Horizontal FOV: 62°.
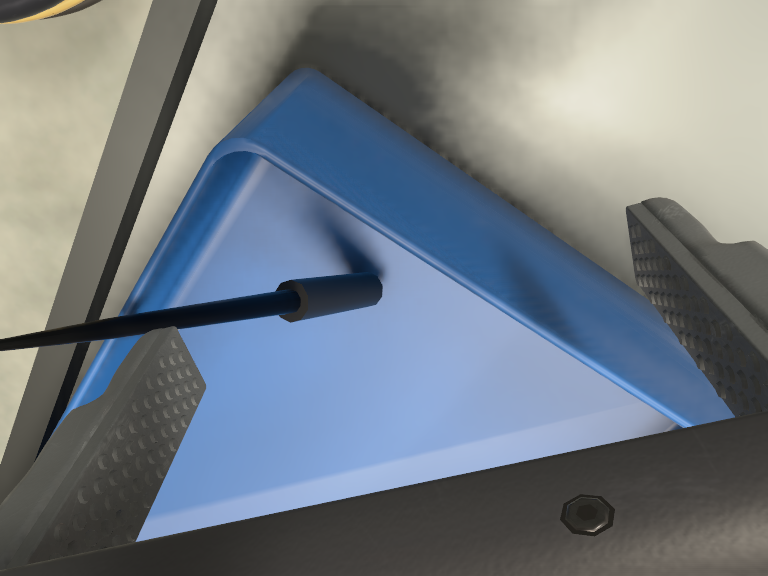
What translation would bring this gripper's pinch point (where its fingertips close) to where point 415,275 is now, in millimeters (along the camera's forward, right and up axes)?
(139, 11, 10)

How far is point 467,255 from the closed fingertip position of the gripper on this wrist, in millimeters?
34

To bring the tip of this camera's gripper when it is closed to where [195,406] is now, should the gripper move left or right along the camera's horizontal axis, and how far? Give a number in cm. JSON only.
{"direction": "left", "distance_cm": 5.1}

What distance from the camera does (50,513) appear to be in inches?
4.16

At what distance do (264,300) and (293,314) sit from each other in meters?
0.021

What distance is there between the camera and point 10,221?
123.6cm

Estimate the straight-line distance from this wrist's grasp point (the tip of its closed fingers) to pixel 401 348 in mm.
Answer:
160

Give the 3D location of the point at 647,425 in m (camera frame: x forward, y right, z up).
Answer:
(0.330, 0.137, -0.071)

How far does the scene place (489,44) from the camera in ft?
0.825

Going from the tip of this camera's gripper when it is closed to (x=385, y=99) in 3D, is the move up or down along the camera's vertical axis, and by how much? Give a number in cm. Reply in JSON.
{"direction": "up", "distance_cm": 8.1}

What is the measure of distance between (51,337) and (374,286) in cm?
15.0

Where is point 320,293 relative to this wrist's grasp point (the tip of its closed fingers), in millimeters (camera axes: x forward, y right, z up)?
(84, -28, 2)

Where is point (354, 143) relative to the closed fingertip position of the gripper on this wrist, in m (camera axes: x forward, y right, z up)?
(0.045, -0.013, 0.049)

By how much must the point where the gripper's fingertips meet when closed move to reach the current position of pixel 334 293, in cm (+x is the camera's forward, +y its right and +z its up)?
(9.2, -2.3, 0.2)

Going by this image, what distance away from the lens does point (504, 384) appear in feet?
1.054

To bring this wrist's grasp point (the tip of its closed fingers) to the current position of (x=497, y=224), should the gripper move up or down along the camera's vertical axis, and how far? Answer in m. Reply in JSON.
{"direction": "up", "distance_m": 0.027}

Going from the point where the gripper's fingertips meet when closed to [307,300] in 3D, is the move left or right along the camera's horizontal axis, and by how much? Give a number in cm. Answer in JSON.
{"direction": "left", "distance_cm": 3.2}

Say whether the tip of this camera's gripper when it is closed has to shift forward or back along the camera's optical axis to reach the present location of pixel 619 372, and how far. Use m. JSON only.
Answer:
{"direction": "forward", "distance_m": 0.024}

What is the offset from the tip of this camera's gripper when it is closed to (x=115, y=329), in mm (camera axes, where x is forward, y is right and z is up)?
(6, -72, -7)
